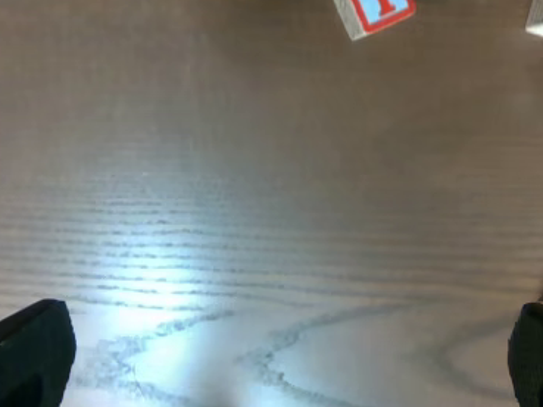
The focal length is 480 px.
Please report the left/right offset of the block at (374, 0) from the gripper.
For the block at (374, 0): 44 millimeters right.
If the gripper moves 330 millimeters in the direction it points, is it still short of the block at (374, 0), or not? (Y/N)
N.
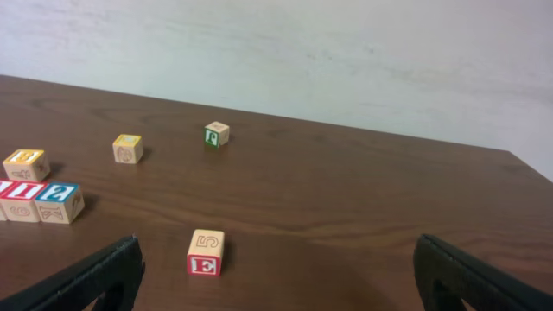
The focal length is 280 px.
Please report the left/right offset of the block at (204, 257) from the gripper.
For the block at (204, 257): 64 millimeters left.
If the gripper moves 200 millimeters in the direction it points, is it still short of the block at (204, 257), or not? (Y/N)
N.
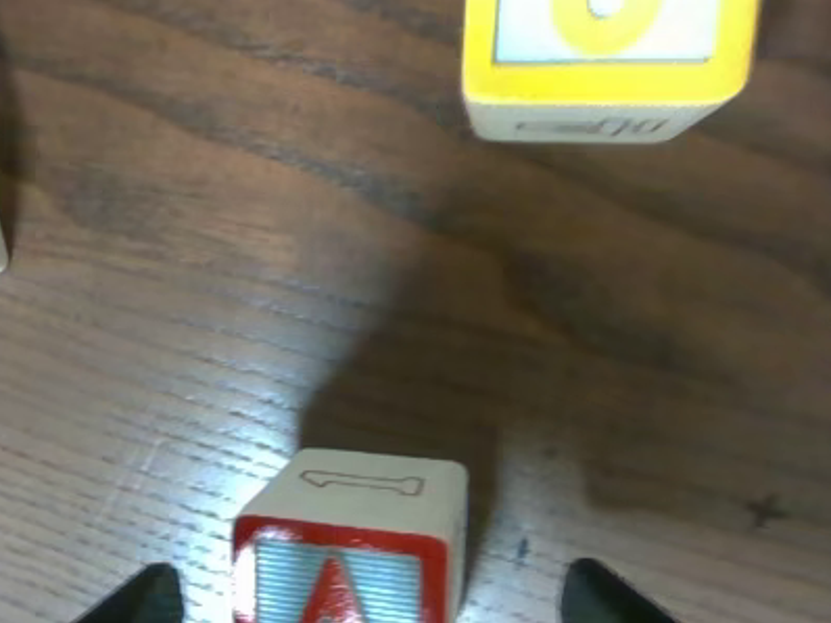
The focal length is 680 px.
Please report the left/right offset of the block at (594, 65) from the gripper.
For the block at (594, 65): 25 millimeters right.
